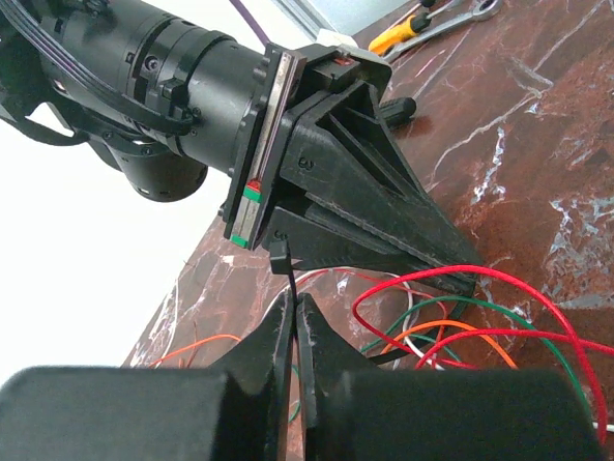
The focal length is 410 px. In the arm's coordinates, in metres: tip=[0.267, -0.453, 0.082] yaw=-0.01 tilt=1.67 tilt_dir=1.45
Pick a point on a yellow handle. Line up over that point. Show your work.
Yellow handle: pixel (400, 33)
Where the gripper would land: (419, 380)
Offset right in the picture: about 0.079 m (measured parallel to the ground, though from here the point appears left of the landing spot)
Offset up in the picture: about 0.347 m
Picture right, in the arm's axes = (cos(yaw), sin(yaw)) = (cos(-0.01), sin(-0.01)) = (1.000, -0.010)
Picture up, in the arm's axes = (-sin(yaw), cos(yaw)) = (0.010, 1.000)
Move = offset right * picture right + offset up * picture up = 0.079 * (1.000, -0.010) + 0.347 * (0.010, 1.000) = (0.082, 0.346) m
Target = tip + move = (0.267, -0.453) + (0.082, 0.346) = (0.349, -0.107) m
Distance to move = sqrt(0.082^2 + 0.346^2) = 0.356 m
Lined up to begin with (within 0.02 m)? 0.356 >= 0.02, so no
